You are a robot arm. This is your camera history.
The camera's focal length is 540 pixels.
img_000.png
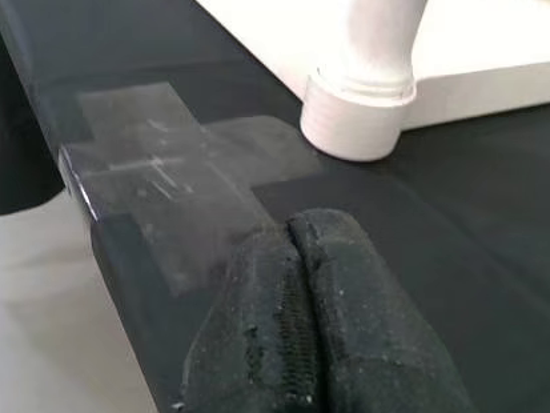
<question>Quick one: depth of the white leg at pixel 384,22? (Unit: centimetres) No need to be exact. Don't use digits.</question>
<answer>Twenty-three centimetres.</answer>
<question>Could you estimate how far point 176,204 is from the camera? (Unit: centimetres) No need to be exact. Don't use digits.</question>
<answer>Twenty-three centimetres.</answer>
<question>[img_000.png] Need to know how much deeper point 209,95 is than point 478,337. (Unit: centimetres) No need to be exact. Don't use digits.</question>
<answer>Ten centimetres.</answer>
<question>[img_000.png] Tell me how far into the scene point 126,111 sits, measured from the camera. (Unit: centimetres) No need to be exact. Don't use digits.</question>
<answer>Twenty-eight centimetres.</answer>
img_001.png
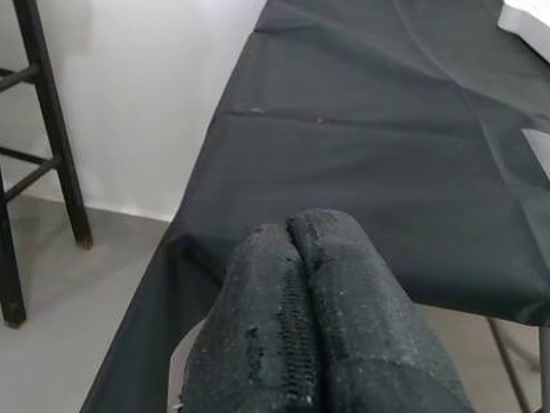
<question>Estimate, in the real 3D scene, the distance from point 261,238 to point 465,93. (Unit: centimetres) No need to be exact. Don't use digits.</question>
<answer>Forty-six centimetres.</answer>
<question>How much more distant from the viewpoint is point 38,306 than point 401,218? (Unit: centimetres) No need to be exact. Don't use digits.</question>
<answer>Seventy-nine centimetres.</answer>
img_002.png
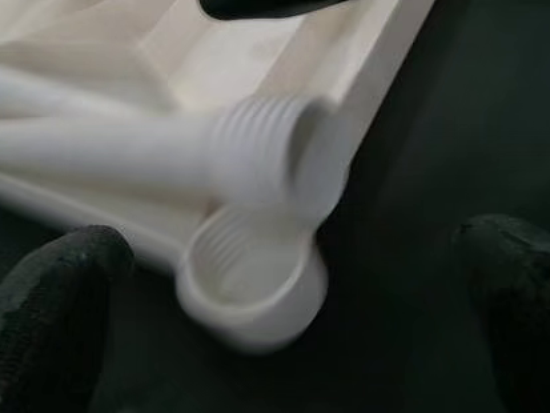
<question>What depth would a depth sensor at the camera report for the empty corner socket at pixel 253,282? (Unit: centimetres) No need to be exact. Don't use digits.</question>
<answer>Twenty-one centimetres.</answer>
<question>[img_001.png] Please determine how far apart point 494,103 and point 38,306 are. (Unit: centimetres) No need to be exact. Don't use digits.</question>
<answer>Ninety-six centimetres.</answer>
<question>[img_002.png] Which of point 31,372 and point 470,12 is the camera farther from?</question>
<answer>Point 470,12.</answer>
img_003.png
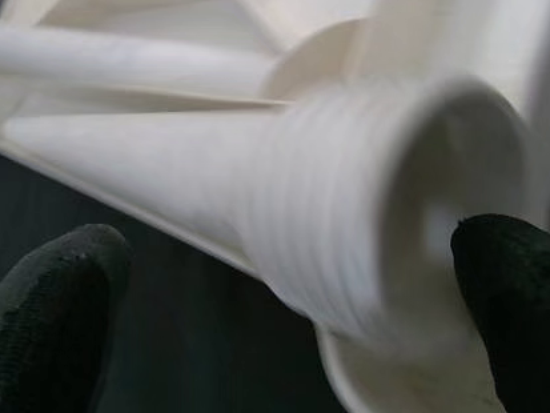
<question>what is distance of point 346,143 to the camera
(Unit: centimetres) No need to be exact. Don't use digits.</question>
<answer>Nine centimetres.</answer>
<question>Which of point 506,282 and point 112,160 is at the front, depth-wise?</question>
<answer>Point 506,282.</answer>
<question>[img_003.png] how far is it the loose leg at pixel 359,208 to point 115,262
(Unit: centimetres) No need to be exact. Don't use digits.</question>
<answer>Four centimetres.</answer>
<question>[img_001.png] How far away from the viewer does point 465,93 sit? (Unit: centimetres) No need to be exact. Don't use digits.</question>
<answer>Fifty centimetres.</answer>
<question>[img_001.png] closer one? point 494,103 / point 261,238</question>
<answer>Point 261,238.</answer>
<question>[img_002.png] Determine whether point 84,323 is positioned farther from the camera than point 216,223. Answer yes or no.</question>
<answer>No.</answer>
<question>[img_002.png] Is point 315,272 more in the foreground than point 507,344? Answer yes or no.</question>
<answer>No.</answer>
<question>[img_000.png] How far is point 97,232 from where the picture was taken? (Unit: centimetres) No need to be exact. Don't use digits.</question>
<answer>Twenty-two centimetres.</answer>
